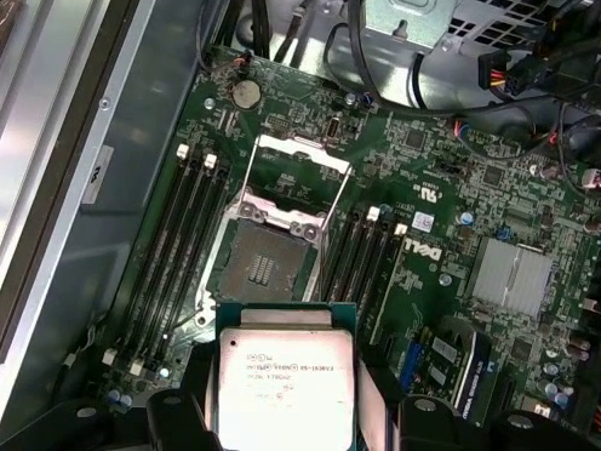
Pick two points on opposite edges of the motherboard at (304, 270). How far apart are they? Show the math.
True size ≈ 30.9 cm
Endpoints: (145, 219), (582, 360)
Size in the image = √((582 − 145)² + (360 − 219)²) = 459 px
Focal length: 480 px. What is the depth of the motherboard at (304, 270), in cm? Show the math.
Depth = focal length × true size ÷ size in the image = 480 × 30.9 ÷ 459 = 32.3 cm
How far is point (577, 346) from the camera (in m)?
0.314
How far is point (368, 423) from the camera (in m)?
0.130
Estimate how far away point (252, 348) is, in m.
0.146
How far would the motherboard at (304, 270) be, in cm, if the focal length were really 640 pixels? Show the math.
Depth = focal length × true size ÷ size in the image = 640 × 30.9 ÷ 459 = 43.1 cm
